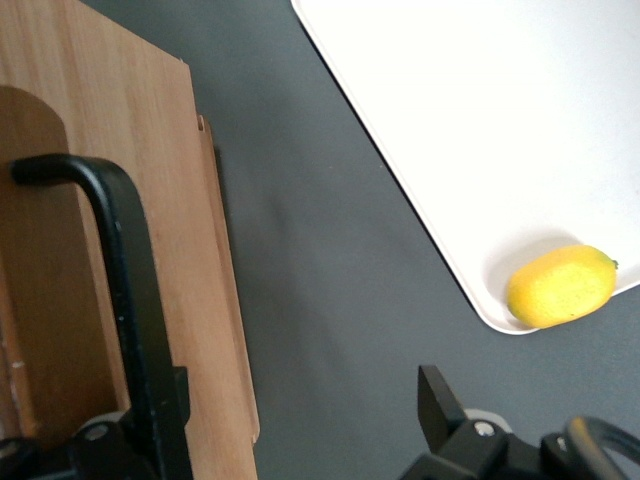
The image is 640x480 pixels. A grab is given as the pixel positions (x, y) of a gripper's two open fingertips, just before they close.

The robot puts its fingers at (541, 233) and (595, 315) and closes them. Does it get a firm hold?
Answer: Yes

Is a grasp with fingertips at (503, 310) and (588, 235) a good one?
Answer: Yes

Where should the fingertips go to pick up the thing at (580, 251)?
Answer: [[534, 235], [568, 326]]

